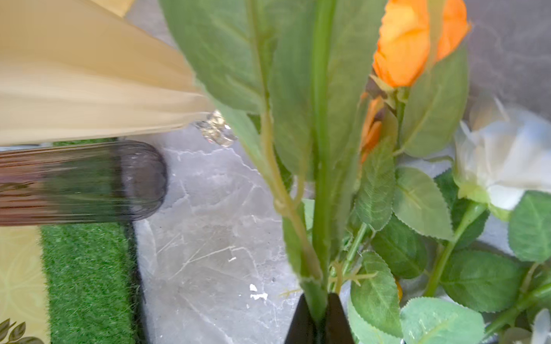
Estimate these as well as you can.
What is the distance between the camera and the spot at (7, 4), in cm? 14.2 cm
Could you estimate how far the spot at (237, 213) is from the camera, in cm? 30.4 cm
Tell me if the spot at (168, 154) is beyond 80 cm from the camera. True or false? false
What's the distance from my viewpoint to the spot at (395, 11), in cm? 14.2 cm
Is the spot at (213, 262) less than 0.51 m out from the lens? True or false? true
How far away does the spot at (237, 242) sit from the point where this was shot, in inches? 12.0 in
